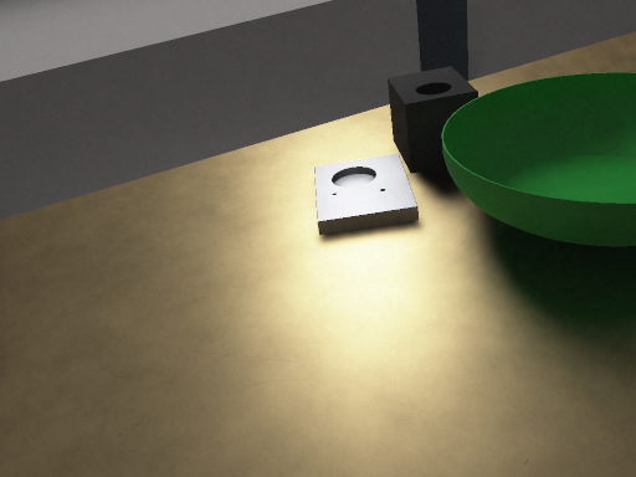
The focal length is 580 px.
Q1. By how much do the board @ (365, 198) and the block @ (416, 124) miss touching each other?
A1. 0.7 cm

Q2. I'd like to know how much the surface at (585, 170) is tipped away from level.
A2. 0°

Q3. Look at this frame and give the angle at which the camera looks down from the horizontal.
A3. 32°

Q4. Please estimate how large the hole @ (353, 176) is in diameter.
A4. 4.5 cm

